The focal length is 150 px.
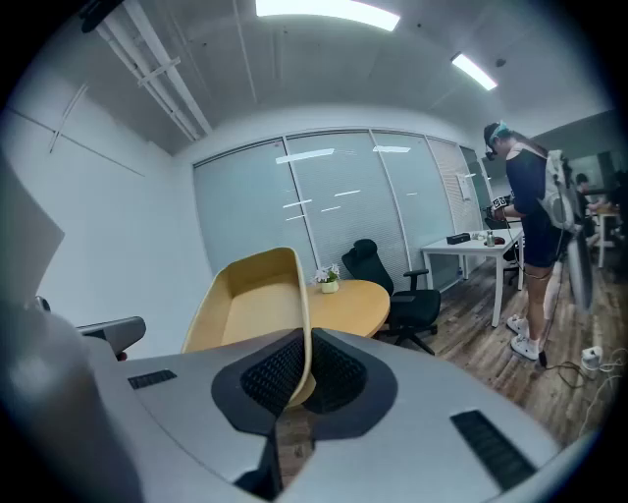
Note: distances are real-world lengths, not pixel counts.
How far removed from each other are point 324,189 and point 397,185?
3.010 ft

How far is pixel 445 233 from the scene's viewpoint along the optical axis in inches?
66.12

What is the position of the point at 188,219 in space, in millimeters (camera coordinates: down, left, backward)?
(-352, 1267, -1222)

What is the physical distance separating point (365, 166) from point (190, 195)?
1.90 meters

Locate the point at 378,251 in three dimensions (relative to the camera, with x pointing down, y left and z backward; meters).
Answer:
(-0.024, -0.697, -1.533)

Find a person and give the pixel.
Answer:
[530, 210]

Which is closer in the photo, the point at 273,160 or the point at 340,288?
the point at 340,288

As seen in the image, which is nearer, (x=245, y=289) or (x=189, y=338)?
(x=189, y=338)

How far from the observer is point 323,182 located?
4.659 ft

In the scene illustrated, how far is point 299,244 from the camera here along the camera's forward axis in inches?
56.01

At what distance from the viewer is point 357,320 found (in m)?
0.61

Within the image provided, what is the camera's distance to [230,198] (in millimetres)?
1308

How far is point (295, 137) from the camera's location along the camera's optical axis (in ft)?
4.44

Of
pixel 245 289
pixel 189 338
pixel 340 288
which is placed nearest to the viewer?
pixel 189 338

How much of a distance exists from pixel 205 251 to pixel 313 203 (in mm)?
1185

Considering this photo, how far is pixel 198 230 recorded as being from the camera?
1.25 m

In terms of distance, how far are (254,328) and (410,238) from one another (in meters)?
1.91

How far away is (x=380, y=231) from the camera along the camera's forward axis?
152.7cm
